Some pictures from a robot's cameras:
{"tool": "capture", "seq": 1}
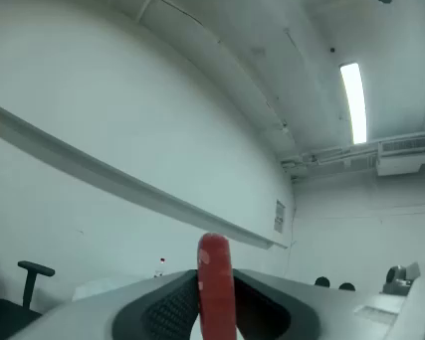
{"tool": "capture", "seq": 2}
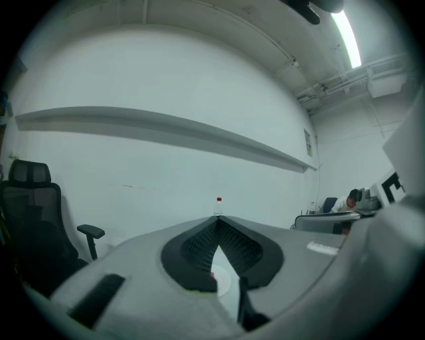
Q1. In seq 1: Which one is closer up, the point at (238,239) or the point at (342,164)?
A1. The point at (238,239).

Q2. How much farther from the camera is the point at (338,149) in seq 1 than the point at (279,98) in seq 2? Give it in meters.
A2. 1.10 metres.

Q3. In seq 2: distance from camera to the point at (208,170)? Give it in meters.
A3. 0.86 metres.

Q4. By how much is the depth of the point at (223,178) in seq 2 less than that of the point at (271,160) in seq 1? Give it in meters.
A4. 1.93 metres.

